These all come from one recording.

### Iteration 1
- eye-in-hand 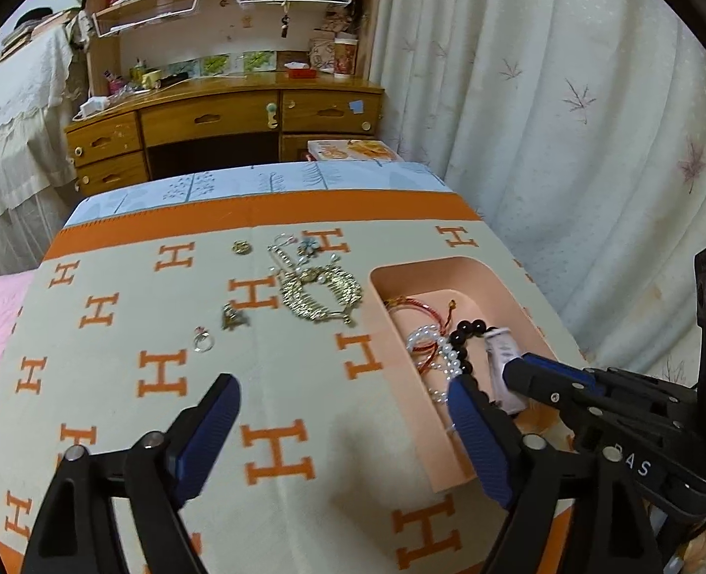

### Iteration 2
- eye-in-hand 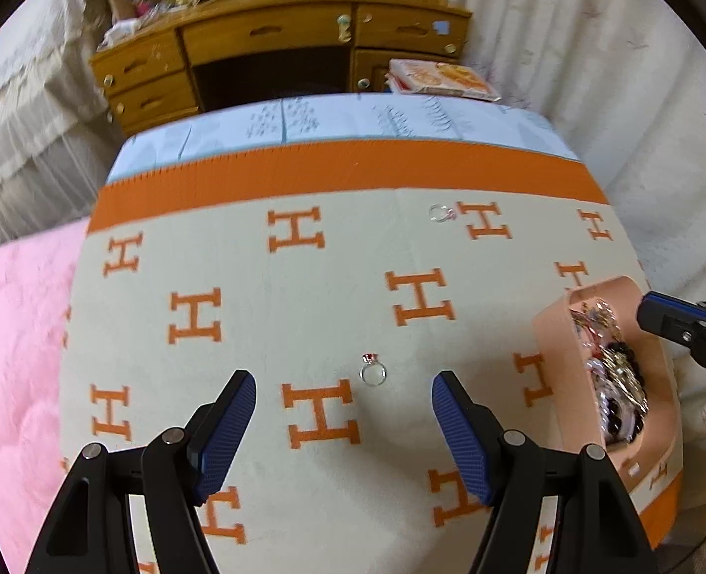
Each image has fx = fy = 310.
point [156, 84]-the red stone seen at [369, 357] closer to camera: the red stone seen at [369, 357]
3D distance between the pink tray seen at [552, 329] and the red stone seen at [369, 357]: 14.2 cm
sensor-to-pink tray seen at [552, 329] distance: 19.3 cm
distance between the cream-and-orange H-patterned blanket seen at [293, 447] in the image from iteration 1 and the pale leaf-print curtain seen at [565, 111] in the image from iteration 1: 51.2 cm
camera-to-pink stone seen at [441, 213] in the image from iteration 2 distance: 26.3 cm
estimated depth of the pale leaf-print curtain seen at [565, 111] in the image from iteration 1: 30.0 cm
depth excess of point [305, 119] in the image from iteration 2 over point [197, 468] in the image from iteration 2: 26.0 cm
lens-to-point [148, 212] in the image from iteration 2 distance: 25.2 cm
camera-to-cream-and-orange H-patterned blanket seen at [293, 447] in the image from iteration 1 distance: 18.4 cm
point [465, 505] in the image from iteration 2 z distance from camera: 15.9 cm
